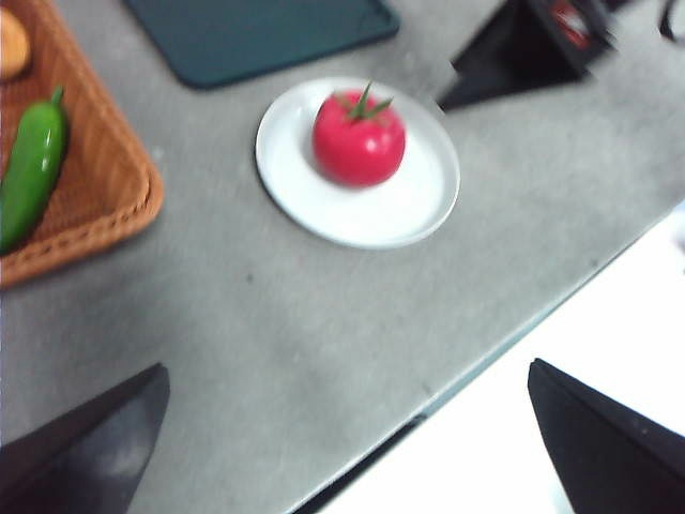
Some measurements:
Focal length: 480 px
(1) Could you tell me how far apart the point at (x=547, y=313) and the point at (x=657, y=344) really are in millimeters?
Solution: 105 mm.
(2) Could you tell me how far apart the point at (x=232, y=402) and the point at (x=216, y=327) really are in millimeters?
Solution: 55 mm.
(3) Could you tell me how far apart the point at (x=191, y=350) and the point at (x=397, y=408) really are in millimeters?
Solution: 153 mm.
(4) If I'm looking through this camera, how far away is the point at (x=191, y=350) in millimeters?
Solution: 339 mm.
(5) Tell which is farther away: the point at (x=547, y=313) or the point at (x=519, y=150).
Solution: The point at (x=519, y=150).
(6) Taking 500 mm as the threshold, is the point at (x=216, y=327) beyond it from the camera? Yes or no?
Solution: No.
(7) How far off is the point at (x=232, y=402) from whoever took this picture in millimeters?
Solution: 330 mm.
